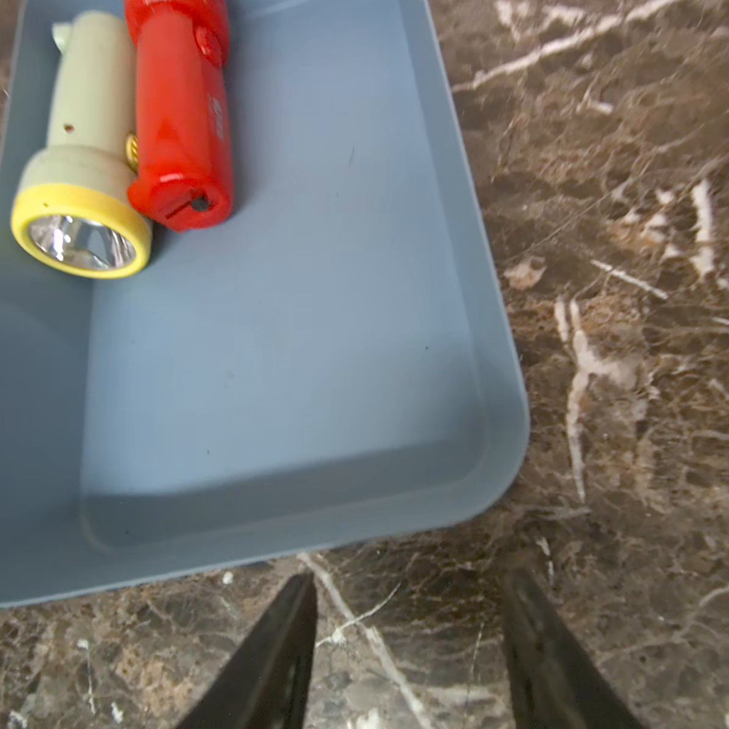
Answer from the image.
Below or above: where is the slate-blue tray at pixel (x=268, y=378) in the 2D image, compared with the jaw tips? In the 2D image, the slate-blue tray at pixel (x=268, y=378) is above the jaw tips.
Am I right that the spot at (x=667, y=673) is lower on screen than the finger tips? Yes.
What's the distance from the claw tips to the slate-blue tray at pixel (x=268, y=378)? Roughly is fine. From the fingertips, the distance to the slate-blue tray at pixel (x=268, y=378) comes to 0.10 meters.
